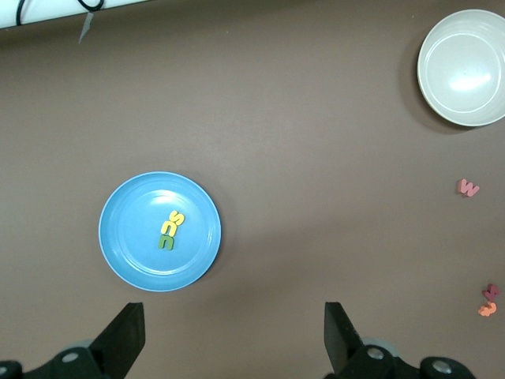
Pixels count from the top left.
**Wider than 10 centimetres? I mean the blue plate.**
yes

